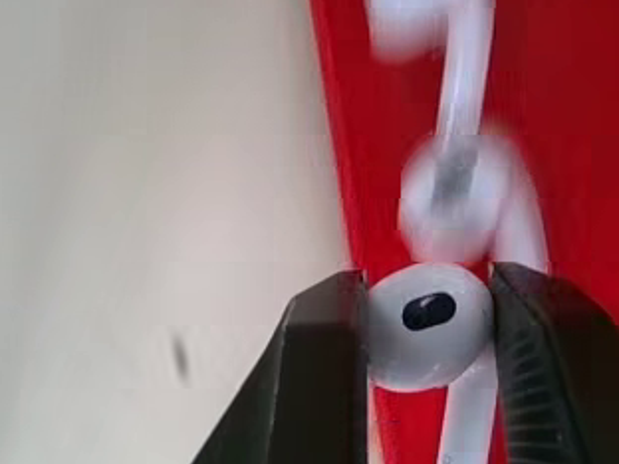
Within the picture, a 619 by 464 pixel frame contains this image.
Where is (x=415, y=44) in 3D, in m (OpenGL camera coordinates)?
(0.022, 0.038, -0.157)

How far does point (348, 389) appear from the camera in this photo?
7.2cm

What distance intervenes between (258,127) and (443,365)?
0.080 meters

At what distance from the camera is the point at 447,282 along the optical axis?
0.097 metres

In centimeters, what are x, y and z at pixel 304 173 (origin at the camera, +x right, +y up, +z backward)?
(-0.1, 1.2, -16.0)

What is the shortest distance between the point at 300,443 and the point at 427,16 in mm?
111

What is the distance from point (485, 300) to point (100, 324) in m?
0.097

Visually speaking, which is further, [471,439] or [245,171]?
[245,171]

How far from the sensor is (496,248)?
15.1cm

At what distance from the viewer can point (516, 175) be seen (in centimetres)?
15.2

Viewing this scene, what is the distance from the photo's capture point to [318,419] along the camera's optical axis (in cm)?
6.9

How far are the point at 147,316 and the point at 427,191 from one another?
0.063 metres

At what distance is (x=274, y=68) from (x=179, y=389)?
0.226 ft

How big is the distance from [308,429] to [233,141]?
10.2cm

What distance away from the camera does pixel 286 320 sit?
0.083m

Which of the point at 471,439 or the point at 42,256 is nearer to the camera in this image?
the point at 471,439

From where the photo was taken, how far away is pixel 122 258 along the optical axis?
16.7 centimetres

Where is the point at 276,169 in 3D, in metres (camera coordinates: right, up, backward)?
(-0.006, 0.013, -0.161)

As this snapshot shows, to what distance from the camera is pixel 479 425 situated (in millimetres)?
107

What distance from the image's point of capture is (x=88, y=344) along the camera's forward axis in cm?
16.8
